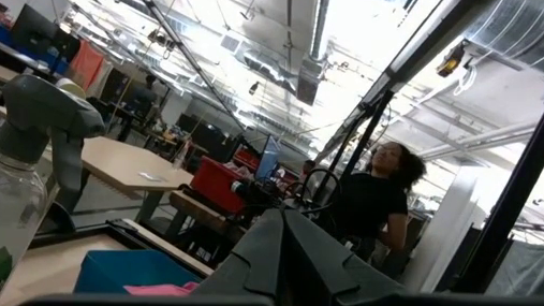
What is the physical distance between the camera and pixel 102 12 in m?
5.285

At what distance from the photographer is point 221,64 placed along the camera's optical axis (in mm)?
5743

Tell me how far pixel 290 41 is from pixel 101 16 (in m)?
2.941

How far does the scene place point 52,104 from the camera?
22.4 centimetres

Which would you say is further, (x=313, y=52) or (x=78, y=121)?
(x=313, y=52)

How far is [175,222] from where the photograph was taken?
1.973 m

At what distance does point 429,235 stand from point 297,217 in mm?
5867

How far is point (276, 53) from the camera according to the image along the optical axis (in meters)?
5.726

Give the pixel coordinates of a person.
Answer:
(373, 203)

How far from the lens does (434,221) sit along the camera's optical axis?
5.401m

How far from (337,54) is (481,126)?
7.212 feet

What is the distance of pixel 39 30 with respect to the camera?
3.982 meters

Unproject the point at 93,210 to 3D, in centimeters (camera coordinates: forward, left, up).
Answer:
(340.9, 181.4, -59.0)

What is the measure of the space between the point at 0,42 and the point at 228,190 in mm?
3400

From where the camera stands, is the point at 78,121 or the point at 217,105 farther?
the point at 217,105

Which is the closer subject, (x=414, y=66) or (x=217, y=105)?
(x=414, y=66)

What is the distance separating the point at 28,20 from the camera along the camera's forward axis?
12.496ft

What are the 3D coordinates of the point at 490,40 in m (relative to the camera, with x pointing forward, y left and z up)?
(2.687, -1.624, 0.835)
